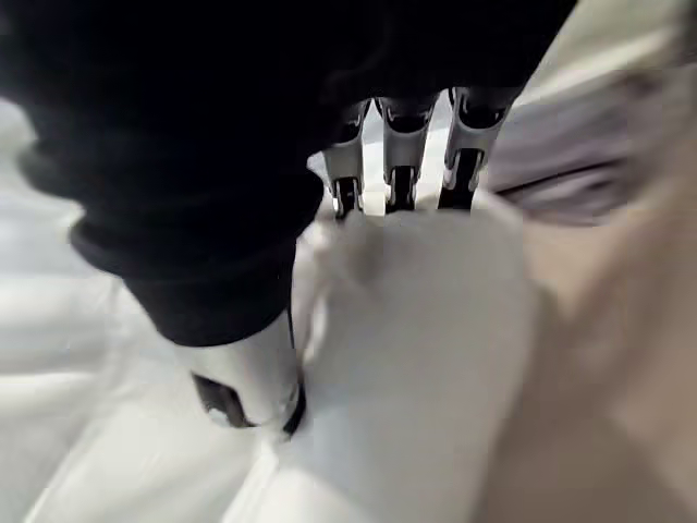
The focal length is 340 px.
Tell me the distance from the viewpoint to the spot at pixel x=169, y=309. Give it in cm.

7.7 centimeters from the camera.

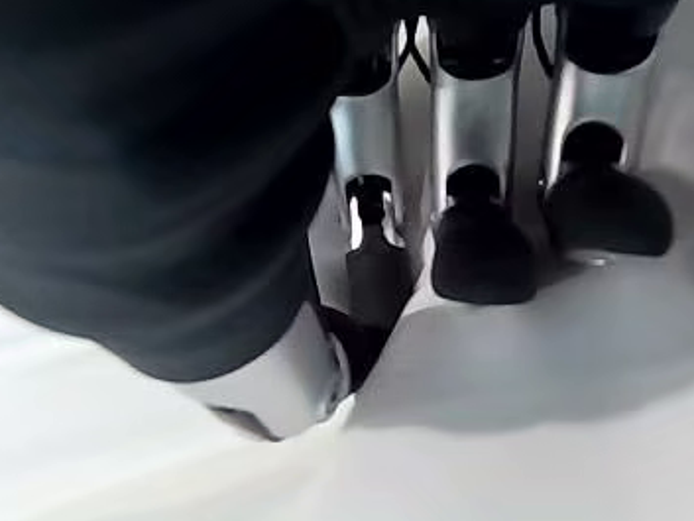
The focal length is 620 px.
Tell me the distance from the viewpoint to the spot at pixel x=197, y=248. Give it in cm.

7.5 centimeters from the camera.

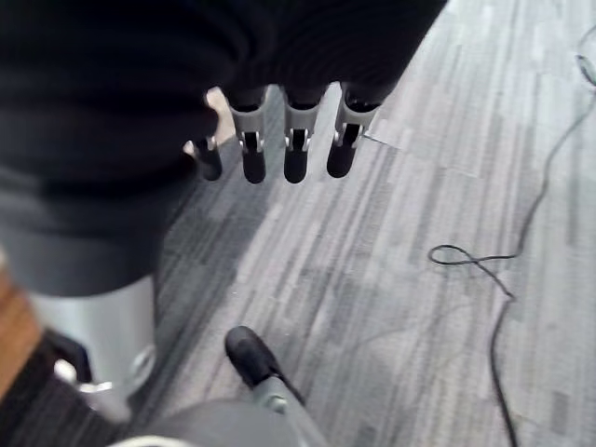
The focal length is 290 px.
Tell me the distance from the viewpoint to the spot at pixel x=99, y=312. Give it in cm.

8.8 centimeters from the camera.

